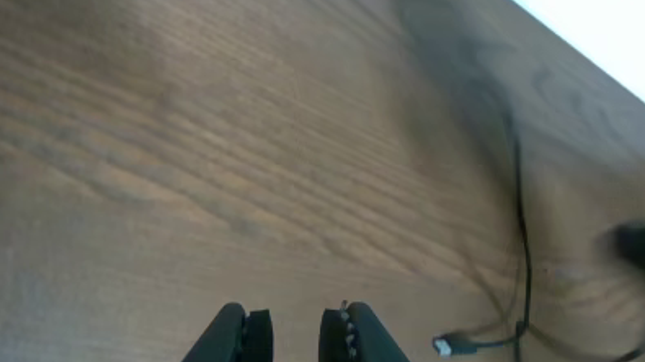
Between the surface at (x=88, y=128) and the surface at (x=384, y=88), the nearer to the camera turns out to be the surface at (x=88, y=128).
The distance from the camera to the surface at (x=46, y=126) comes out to twenty-nine centimetres.
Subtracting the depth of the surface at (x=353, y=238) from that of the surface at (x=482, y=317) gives nine centimetres.
